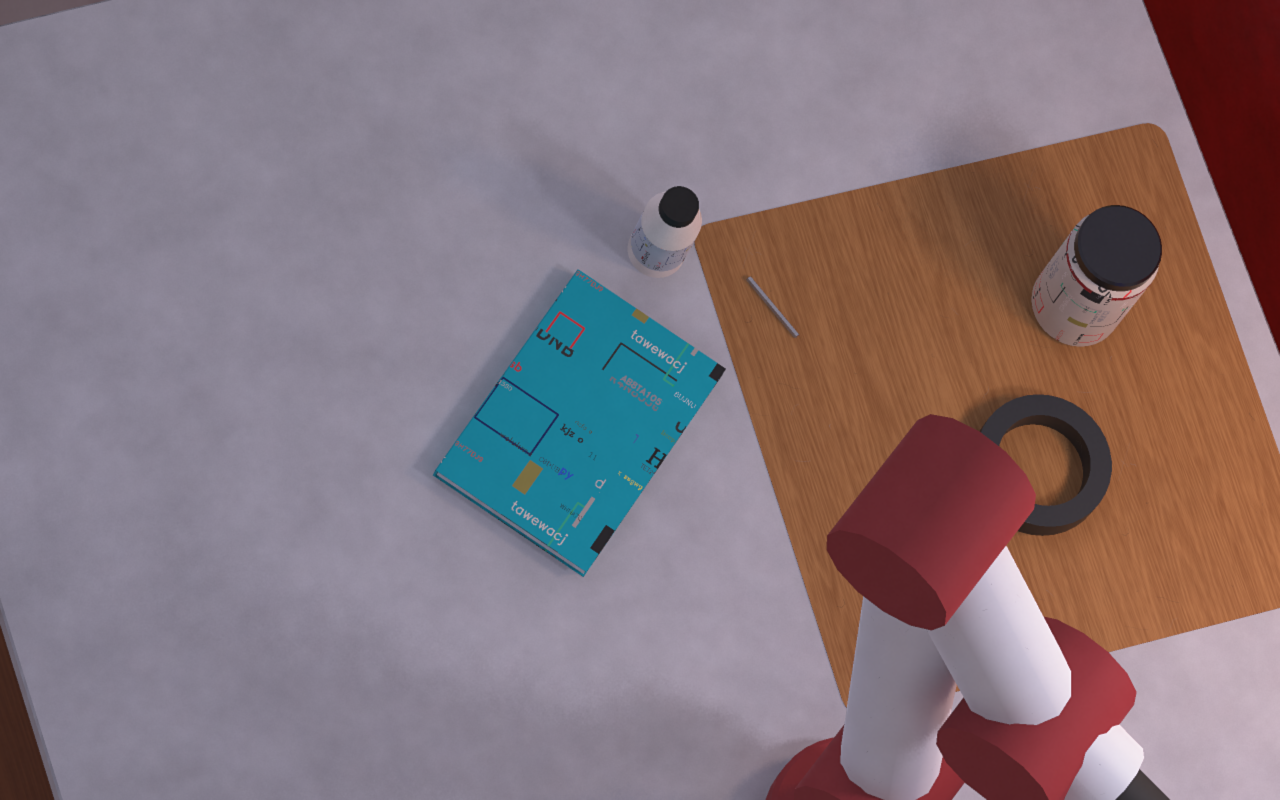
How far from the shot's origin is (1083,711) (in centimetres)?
345.6

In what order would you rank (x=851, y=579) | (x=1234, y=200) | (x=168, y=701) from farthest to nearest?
(x=1234, y=200) > (x=168, y=701) > (x=851, y=579)

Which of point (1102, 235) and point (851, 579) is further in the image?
point (1102, 235)

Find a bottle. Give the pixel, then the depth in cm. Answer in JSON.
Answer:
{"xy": [665, 232], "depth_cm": 393.4}

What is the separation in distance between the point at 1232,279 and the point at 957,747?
757 millimetres

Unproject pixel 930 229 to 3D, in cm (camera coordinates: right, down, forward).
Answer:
(23.5, -13.8, 406.5)

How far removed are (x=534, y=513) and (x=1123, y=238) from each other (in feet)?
1.670

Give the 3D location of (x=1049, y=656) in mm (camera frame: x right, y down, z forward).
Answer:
(278, 174, 3420)

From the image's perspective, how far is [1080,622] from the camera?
3.978 m

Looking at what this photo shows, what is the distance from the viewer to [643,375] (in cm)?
396.5

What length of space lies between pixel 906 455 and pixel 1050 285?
0.707 m

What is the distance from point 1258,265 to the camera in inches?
187.64

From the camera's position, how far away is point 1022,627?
11.107 feet

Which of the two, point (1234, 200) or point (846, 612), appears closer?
point (846, 612)

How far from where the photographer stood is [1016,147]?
4104 millimetres

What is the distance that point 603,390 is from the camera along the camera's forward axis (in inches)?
155.68

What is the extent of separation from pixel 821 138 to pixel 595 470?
0.353 meters

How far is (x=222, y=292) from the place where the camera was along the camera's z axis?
393.9 cm
